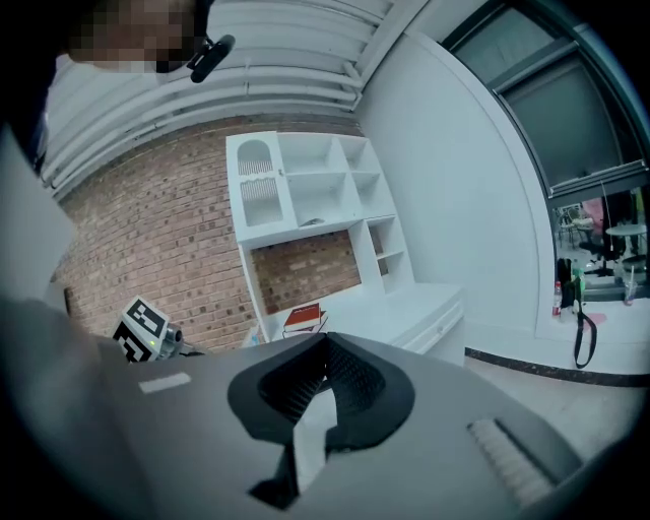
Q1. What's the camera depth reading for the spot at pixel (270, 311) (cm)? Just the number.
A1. 93.8

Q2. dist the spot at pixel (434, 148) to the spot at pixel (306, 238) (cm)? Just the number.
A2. 110.9

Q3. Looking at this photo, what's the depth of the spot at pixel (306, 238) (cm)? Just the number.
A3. 106.4

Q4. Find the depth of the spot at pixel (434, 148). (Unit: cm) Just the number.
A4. 80.0

